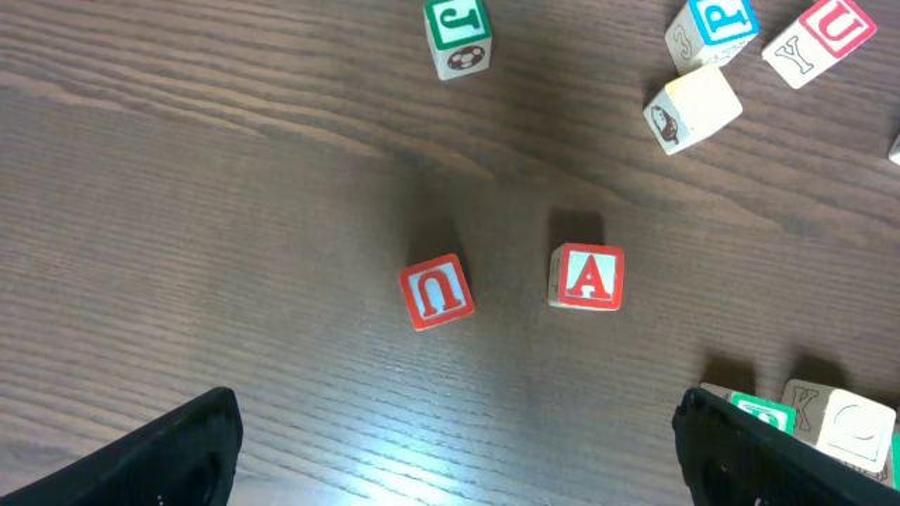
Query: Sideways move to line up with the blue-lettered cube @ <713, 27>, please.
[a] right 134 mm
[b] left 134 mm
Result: a
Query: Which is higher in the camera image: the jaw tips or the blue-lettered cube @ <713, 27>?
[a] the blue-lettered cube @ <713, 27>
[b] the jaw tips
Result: a
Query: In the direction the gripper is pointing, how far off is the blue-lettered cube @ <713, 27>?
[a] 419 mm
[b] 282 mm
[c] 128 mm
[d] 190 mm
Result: d
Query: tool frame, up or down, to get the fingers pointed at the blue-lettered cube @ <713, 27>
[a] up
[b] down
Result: a
